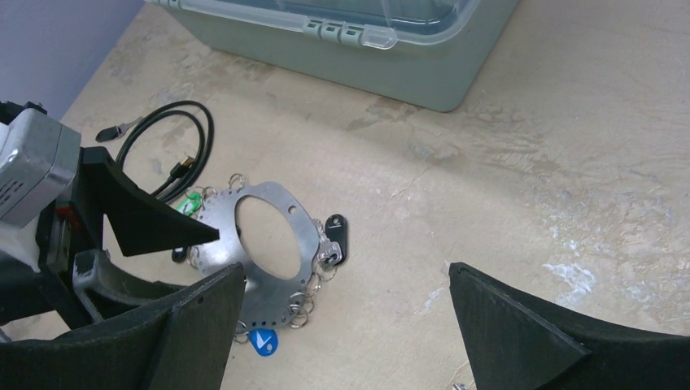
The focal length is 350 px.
The dark-tagged key at column 336, row 223 is located 7.2 in from the end effector's fingertips.
The blue tag is located 8.0 in from the end effector's fingertips.
